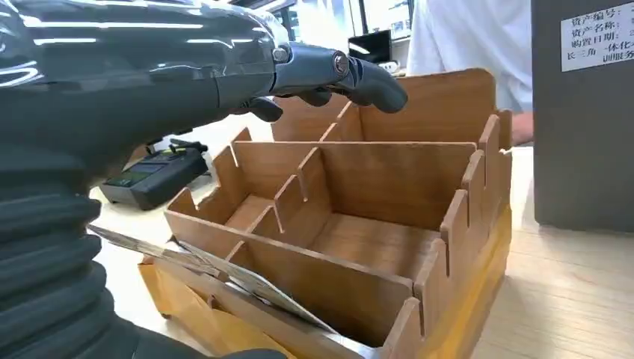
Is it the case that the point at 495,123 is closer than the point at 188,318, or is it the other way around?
the point at 495,123

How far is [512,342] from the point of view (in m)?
0.171

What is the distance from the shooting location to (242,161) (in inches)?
10.98

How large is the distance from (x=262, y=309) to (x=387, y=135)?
0.150 meters

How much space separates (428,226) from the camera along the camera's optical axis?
0.189 metres

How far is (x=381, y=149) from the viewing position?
18.4cm

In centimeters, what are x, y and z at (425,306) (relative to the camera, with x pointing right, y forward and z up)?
(3.7, 11.5, -4.5)

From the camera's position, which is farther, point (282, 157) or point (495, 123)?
point (282, 157)

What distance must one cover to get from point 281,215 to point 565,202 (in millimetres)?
206

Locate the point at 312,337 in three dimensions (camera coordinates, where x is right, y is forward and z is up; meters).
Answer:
(-0.003, 0.117, -0.058)

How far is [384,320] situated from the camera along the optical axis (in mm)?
129

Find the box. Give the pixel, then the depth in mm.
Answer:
[389,180], 190 mm

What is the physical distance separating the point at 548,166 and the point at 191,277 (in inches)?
9.60

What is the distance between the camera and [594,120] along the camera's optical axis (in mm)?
193

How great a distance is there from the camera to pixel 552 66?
18.7 cm

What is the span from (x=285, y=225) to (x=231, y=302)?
5.8cm

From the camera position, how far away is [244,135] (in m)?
0.288

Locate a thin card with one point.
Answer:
[260, 287]

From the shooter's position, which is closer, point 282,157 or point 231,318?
point 231,318
